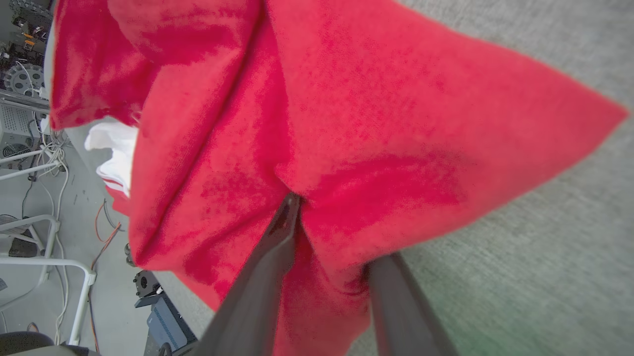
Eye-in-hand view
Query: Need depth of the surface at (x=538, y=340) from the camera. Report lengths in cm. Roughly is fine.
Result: 7 cm
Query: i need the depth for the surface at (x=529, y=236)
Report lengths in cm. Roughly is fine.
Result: 7 cm
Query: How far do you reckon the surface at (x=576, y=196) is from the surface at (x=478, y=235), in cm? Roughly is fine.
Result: 3 cm
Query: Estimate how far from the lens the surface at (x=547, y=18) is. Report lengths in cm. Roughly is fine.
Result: 7 cm
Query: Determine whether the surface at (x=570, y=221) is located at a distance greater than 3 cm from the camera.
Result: yes
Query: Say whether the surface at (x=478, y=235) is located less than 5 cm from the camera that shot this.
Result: no
